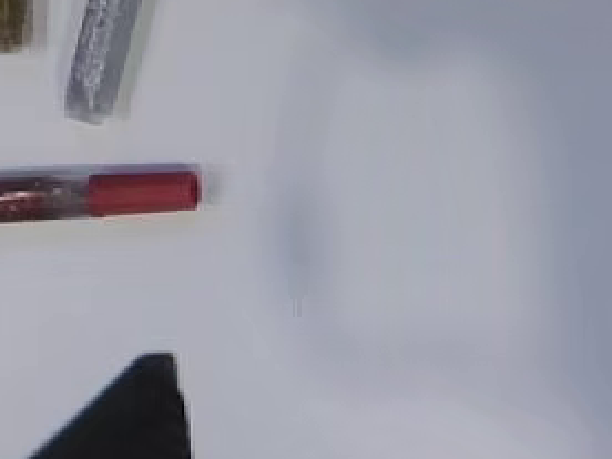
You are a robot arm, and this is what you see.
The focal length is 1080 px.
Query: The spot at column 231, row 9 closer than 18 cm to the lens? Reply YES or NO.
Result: NO
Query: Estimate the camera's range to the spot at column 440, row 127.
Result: 34.7 cm
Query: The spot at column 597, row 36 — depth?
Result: 33.6 cm
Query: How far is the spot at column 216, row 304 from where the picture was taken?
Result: 36.4 cm
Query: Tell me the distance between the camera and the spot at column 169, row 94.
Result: 36.1 cm
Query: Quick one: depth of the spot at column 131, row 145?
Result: 36.4 cm
